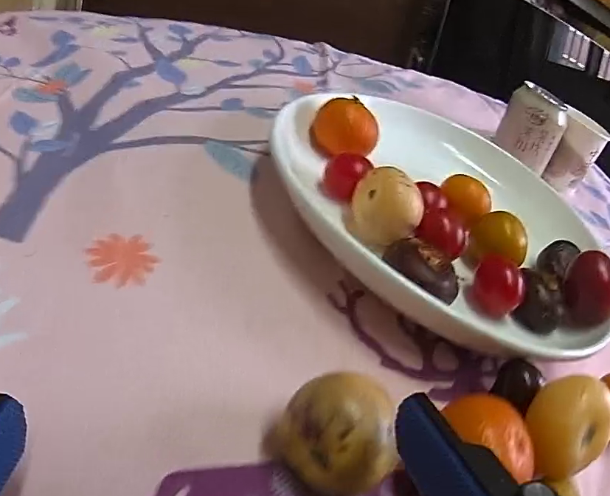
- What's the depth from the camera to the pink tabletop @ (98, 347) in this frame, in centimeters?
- About 15.8 centimeters
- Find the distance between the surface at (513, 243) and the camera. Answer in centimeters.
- About 24.8 centimeters
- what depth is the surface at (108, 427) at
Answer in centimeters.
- About 13.6 centimeters
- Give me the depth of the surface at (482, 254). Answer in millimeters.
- About 255 millimeters
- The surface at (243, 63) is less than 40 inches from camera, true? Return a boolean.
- True
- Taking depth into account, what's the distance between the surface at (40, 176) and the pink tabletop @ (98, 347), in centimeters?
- About 12.2 centimeters
